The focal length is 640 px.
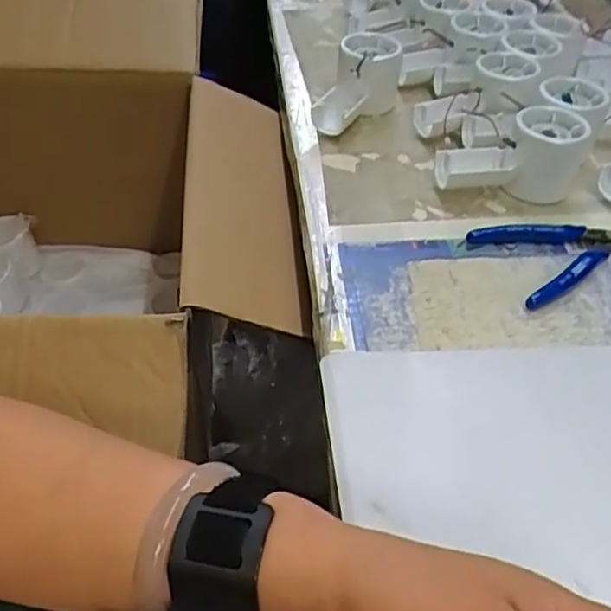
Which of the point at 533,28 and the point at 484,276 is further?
the point at 533,28

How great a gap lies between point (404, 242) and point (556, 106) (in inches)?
6.84

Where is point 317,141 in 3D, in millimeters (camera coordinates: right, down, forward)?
(10, -147, 575)

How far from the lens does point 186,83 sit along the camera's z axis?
642 mm

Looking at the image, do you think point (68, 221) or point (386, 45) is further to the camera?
point (68, 221)

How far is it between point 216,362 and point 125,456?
0.608m

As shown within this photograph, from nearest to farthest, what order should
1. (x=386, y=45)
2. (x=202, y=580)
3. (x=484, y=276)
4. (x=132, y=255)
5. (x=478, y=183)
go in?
(x=202, y=580), (x=484, y=276), (x=478, y=183), (x=386, y=45), (x=132, y=255)

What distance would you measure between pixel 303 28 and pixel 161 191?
0.290 meters

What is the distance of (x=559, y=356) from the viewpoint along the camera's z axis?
0.408 metres

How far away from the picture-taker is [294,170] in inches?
21.39

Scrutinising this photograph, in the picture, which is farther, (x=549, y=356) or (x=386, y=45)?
(x=386, y=45)

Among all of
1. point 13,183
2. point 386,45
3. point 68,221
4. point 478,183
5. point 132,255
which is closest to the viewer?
point 478,183

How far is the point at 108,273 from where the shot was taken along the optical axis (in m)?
0.742

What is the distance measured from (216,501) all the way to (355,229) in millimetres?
278

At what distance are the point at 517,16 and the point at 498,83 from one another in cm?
15.3

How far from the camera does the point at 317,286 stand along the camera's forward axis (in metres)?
0.443

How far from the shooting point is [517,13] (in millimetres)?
675

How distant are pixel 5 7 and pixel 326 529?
2.149 ft

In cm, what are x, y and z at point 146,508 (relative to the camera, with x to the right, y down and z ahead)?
(-6.5, 8.3, 26.4)

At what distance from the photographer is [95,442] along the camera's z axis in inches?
11.35

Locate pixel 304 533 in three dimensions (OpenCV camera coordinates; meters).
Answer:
(0.000, 0.085, 0.241)

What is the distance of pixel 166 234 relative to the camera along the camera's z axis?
993 mm

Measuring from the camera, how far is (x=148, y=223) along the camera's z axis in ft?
3.158
